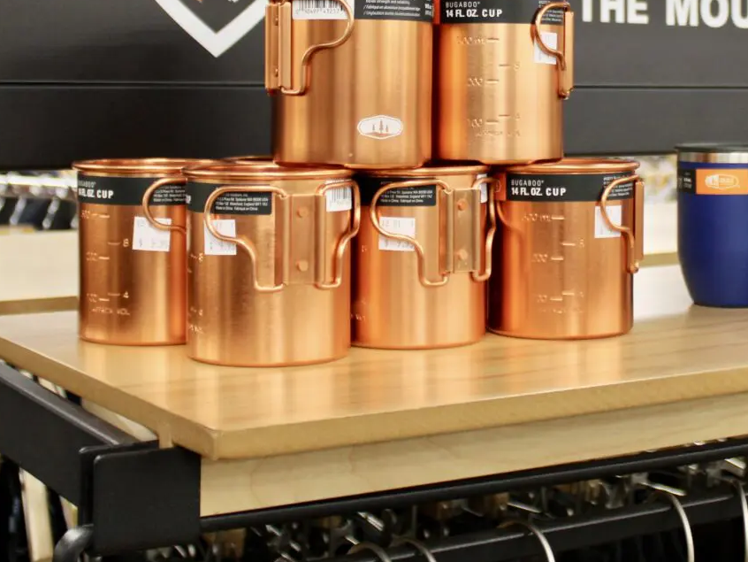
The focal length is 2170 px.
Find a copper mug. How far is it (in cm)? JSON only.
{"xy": [270, 263], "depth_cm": 112.6}
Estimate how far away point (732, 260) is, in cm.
131.2
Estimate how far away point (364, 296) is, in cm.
117.8
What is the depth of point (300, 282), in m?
1.133
